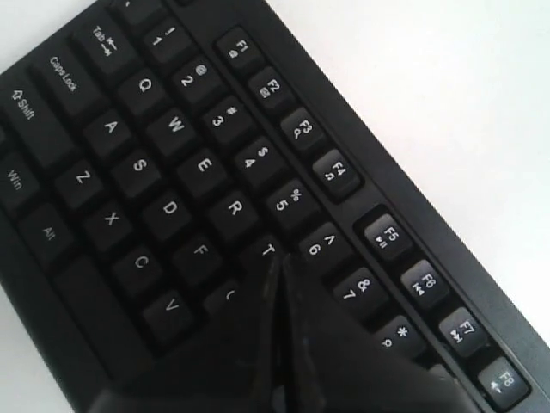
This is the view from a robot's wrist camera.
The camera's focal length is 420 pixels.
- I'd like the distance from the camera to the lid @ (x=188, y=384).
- Lid not visible
- Please report the distance between the lens and the point at (x=262, y=34).
- 6.2in
- How far is it from the point at (x=70, y=146) over to the point at (x=68, y=241)?
- 1.4in
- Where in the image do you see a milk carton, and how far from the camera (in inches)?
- Not visible
